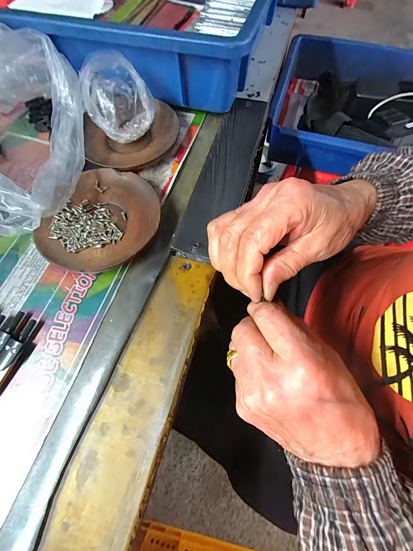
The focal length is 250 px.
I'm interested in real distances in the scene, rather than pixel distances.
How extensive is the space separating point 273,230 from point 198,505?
0.819 meters

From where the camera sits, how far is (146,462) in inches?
6.80

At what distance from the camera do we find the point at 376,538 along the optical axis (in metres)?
0.133

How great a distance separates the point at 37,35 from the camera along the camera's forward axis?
9.86 inches

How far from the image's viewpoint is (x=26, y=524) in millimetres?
159

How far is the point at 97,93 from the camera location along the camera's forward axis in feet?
0.893

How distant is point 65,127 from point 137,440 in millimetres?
315

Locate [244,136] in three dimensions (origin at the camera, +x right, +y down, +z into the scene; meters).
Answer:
(0.044, -0.162, 0.294)

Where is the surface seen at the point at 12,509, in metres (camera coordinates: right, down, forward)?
(-0.127, 0.153, 0.164)

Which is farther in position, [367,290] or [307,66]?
[307,66]

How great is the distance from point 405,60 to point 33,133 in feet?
2.181

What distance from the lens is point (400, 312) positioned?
20.5 centimetres

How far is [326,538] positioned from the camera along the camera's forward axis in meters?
0.145

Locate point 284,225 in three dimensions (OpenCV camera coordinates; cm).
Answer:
(4.9, -3.1, 15.7)

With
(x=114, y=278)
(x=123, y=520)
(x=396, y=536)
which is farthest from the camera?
(x=114, y=278)

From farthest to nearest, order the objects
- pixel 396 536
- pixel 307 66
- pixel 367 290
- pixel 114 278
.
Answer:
pixel 307 66
pixel 367 290
pixel 114 278
pixel 396 536

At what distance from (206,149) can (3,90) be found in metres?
0.228

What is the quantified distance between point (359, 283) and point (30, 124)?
0.437 metres

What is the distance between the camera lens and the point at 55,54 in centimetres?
26.2

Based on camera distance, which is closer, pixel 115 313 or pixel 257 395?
pixel 257 395

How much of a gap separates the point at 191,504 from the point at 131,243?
2.552 feet

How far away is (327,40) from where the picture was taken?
19.70 inches
